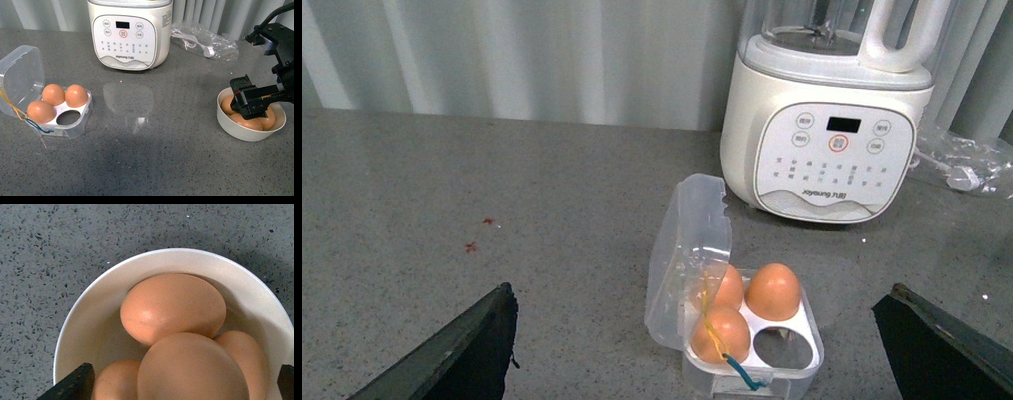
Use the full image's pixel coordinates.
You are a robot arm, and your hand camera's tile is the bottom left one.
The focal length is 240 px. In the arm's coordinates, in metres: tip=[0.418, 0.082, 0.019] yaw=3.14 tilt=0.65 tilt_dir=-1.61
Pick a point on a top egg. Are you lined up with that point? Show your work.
Top egg: pixel (194, 393)
Going straight down, the gripper lands at: (181, 370)
Offset right in the picture ~ 0.002 m
Offset up in the picture ~ -0.006 m
Picture right, in the arm's axes = (cos(yaw), sin(yaw)) = (cos(3.14), sin(3.14)) = (-1.000, 0.002)
Picture up, in the arm's axes = (-sin(yaw), cos(yaw)) = (-0.002, -1.000)
Move = offset right * picture right + offset up * picture up = 0.002 * (-1.000, 0.002) + (-0.006) * (-0.002, -1.000) = (-0.002, 0.006) m
Goal = tip + move = (0.418, 0.082) + (-0.002, 0.006) = (0.416, 0.088) m
Length of the move = sqrt((-0.002)**2 + 0.006**2) = 0.006 m
Lined up (within 0.02 m)? 0.006 < 0.02, so yes
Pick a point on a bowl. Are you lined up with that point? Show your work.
Bowl: pixel (91, 302)
Going straight down, the gripper lands at: (181, 370)
Offset right in the picture ~ -0.042 m
Offset up in the picture ~ 0.031 m
Picture right, in the arm's axes = (cos(yaw), sin(yaw)) = (cos(3.14), sin(3.14)) = (-1.000, 0.002)
Picture up, in the arm's axes = (-sin(yaw), cos(yaw)) = (-0.002, -1.000)
Move = offset right * picture right + offset up * picture up = -0.042 * (-1.000, 0.002) + 0.031 * (-0.002, -1.000) = (0.042, -0.031) m
Goal = tip + move = (0.418, 0.082) + (0.042, -0.031) = (0.460, 0.051) m
Length of the move = sqrt(0.042**2 + (-0.031)**2) = 0.052 m
Lined up (within 0.02 m)? 0.052 >= 0.02, so no
